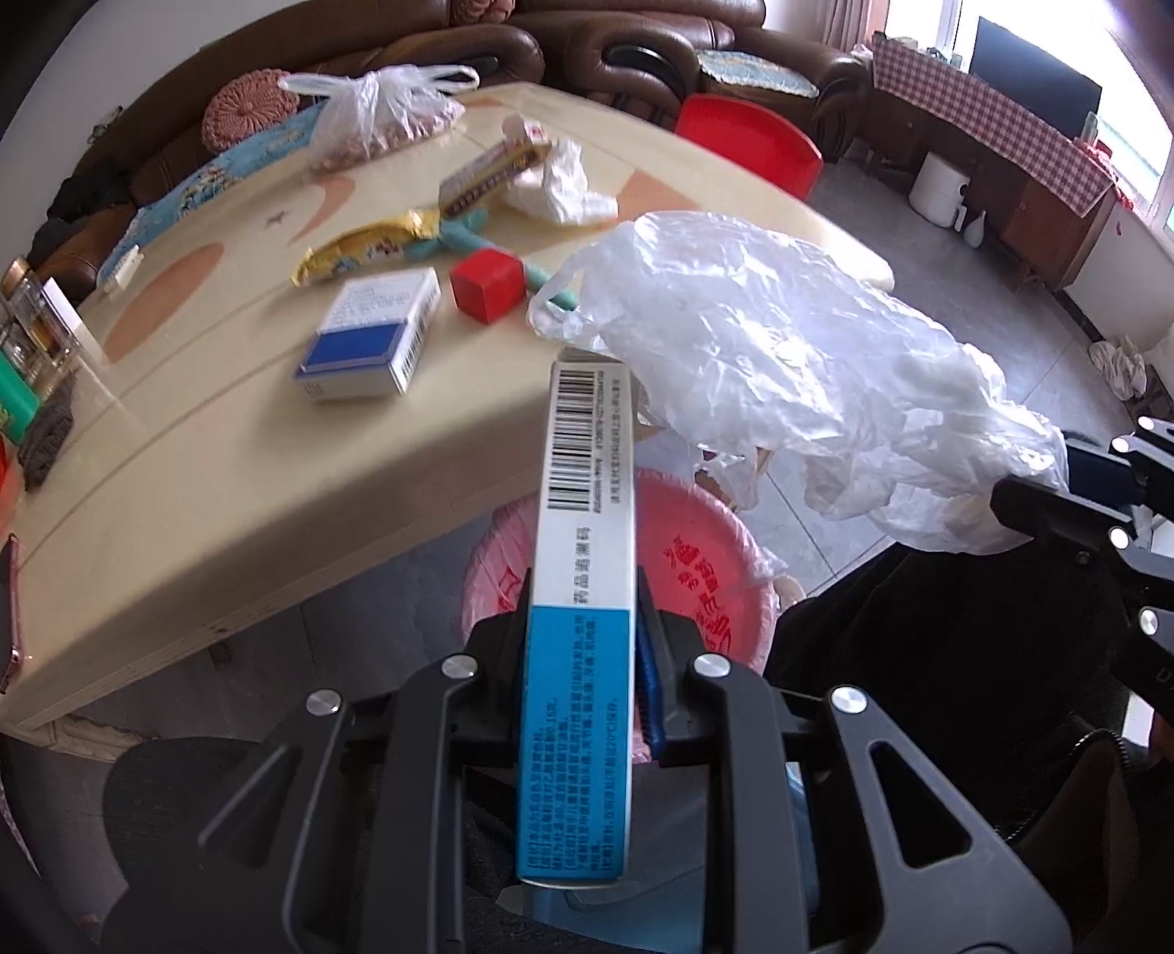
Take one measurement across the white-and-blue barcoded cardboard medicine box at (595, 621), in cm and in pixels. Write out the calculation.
Actual size ~ 1.9 cm
Edge pixels: (527, 620), (635, 623)
Size in pixels = sqrt((635 - 527)**2 + (623 - 620)**2) = 108 px
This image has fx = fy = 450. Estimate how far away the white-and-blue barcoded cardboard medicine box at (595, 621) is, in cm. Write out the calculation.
Distance from the camera = focal length * actual size / size in pixels = 450 * 1.9 / 108 = 7.9 cm
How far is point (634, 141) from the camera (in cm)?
40.1
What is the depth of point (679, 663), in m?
0.082
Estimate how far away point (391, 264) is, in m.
0.276
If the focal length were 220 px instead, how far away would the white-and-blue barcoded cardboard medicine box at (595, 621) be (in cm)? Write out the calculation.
Distance from the camera = focal length * actual size / size in pixels = 220 * 1.9 / 108 = 3.9 cm
